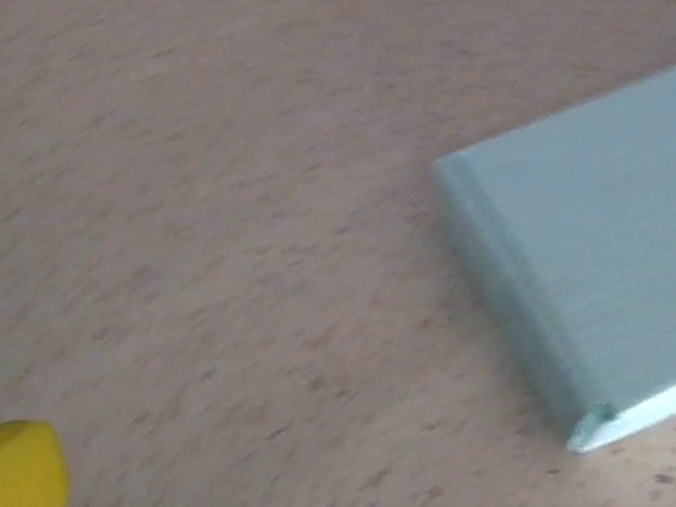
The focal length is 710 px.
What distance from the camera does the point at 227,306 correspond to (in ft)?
0.888

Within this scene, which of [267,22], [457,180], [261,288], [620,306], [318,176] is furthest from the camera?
[267,22]

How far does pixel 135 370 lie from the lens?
0.861 ft

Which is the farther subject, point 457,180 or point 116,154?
point 116,154

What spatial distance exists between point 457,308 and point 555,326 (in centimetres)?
5.5

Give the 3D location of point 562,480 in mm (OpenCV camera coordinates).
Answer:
(72, 73, 225)

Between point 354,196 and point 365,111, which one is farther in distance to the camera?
point 365,111

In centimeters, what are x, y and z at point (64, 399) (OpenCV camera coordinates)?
(-9.6, 5.1, 26.0)

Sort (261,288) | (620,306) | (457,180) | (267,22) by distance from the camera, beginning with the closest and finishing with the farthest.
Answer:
1. (620,306)
2. (457,180)
3. (261,288)
4. (267,22)

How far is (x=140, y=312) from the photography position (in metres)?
0.274

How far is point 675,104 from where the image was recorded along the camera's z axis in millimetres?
243

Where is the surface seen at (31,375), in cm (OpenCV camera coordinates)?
(-11.0, 4.4, 26.6)

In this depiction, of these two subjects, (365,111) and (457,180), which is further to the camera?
(365,111)

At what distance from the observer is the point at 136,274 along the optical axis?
28.2 centimetres

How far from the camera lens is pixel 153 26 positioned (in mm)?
353

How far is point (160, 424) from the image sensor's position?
251mm

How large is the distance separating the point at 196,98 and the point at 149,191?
52 mm

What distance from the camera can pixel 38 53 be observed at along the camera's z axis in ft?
1.154

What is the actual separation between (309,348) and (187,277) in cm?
5.7

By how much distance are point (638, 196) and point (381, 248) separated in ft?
0.320

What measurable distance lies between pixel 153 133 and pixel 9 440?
24.5cm

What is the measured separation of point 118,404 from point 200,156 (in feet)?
0.358

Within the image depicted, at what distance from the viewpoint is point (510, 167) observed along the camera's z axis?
23.7 cm
